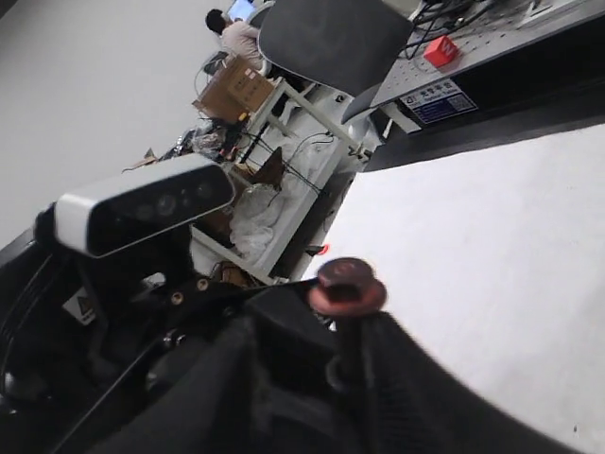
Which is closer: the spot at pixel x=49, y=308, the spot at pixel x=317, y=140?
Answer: spot at pixel x=49, y=308
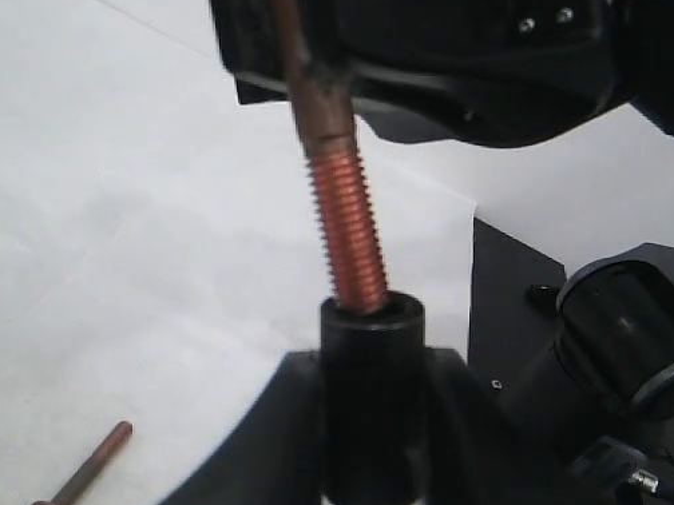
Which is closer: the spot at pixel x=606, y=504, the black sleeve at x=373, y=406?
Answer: spot at pixel x=606, y=504
